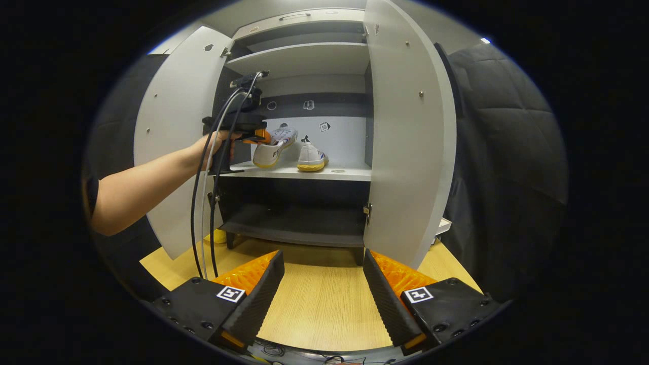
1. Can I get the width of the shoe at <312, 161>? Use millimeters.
68
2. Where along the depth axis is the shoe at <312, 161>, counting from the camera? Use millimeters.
387
